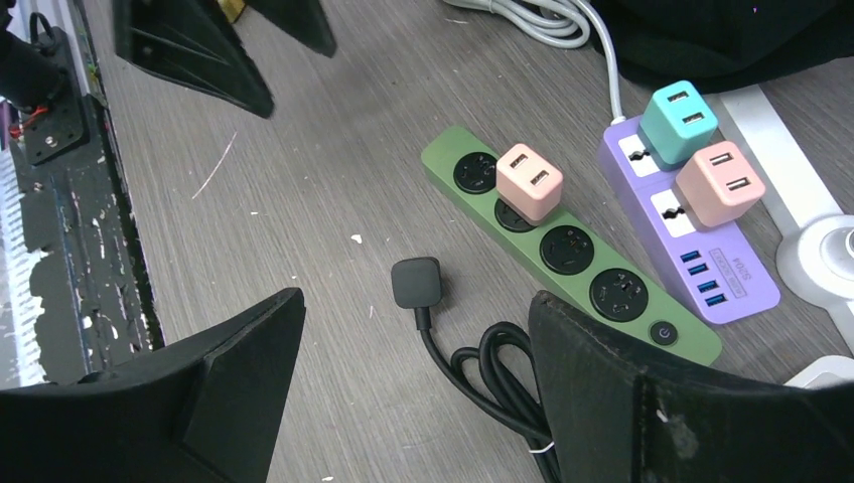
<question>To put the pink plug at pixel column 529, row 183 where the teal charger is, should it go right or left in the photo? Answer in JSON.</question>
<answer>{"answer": "right"}</answer>
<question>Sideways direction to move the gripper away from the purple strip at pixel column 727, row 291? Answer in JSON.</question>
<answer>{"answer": "left"}</answer>
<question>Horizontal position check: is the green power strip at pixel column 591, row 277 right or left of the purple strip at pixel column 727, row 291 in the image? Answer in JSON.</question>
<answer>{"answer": "left"}</answer>
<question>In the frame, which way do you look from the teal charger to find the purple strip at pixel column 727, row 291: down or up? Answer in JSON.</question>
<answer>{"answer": "down"}</answer>
